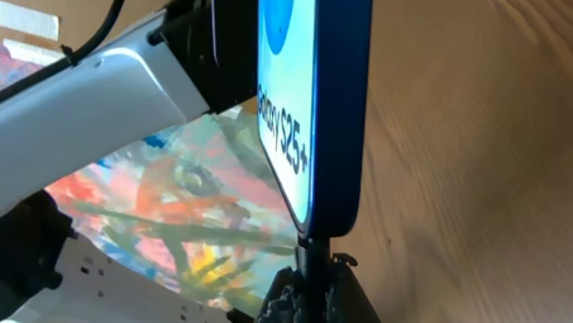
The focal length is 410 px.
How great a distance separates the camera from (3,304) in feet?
0.991

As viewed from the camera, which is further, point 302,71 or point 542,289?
point 542,289

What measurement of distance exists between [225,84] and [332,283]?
16.6cm

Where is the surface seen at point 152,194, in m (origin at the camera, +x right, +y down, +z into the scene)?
(-0.348, 0.085, 1.086)

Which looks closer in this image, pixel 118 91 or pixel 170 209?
pixel 118 91

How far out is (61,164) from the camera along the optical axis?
0.254 metres

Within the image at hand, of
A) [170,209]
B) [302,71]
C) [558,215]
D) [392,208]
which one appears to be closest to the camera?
[302,71]

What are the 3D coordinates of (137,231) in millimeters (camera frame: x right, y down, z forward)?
(-419, 195, 1180)

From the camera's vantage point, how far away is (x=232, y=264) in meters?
1.317

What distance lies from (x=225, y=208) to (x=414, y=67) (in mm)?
760

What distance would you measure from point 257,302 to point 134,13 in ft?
3.577

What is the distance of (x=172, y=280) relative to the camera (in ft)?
4.446

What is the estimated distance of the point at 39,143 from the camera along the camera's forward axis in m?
0.241

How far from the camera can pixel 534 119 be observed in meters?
0.319

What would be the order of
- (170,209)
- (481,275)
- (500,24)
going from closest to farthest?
(481,275)
(500,24)
(170,209)

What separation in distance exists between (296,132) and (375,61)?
559mm

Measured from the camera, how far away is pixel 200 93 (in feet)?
0.753

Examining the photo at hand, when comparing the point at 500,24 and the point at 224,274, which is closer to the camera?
the point at 500,24

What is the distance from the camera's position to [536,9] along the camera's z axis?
339mm

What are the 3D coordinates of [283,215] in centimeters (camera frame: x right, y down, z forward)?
(-0.6, 15.4, 117.3)

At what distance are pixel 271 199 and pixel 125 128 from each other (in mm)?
893

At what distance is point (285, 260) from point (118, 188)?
549 millimetres

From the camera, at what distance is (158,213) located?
1.137 meters
